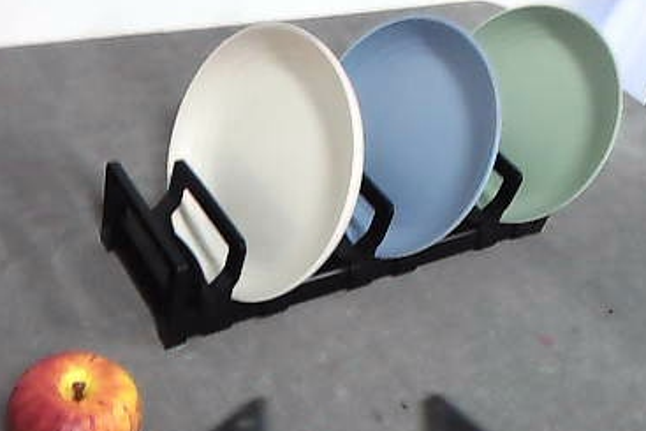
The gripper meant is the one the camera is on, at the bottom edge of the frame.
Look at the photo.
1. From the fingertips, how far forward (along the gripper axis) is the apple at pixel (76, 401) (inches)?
10.9
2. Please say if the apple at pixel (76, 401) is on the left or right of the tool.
left
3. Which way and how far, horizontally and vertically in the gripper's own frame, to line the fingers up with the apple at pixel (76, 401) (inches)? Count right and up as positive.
-5.9, -6.2
